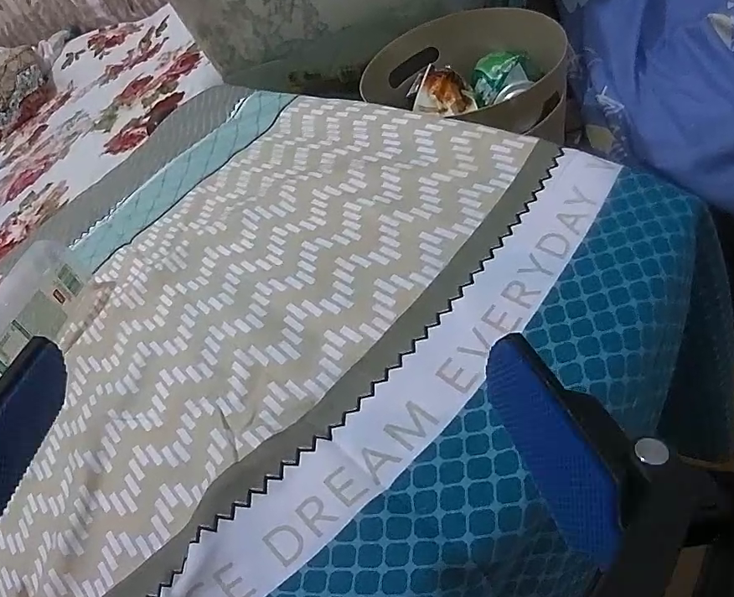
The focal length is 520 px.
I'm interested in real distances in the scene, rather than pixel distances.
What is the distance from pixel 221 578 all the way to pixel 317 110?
1.316ft

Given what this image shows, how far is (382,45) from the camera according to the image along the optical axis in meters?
0.592

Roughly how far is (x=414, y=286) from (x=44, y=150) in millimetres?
1066

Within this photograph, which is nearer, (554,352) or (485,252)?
(554,352)

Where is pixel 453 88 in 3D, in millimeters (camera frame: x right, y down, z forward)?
(95, -212, 501)

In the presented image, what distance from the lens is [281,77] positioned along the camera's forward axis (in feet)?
2.220

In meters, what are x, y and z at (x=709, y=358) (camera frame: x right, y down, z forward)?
(0.251, 0.055, 0.317)

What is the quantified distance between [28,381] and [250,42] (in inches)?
26.22

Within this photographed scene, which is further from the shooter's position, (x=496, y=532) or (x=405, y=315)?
(x=405, y=315)

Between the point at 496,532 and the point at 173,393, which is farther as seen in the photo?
the point at 173,393

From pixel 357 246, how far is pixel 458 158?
97mm

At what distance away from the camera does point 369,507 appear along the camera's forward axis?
0.213 meters

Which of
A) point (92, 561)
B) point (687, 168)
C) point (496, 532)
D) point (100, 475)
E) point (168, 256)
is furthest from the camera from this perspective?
point (687, 168)

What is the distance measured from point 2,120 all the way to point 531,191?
1.601 m

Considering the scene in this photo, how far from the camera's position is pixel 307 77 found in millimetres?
665

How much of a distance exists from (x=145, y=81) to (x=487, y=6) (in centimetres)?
74.9

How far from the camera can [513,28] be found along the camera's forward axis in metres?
0.496

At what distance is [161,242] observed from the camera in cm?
40.5

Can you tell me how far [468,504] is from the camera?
7.90 inches

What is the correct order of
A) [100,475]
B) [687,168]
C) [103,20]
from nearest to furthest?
1. [100,475]
2. [687,168]
3. [103,20]

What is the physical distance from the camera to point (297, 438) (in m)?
0.247

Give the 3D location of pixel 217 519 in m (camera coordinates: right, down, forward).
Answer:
(-0.066, 0.108, 0.224)

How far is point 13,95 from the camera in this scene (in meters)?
1.235
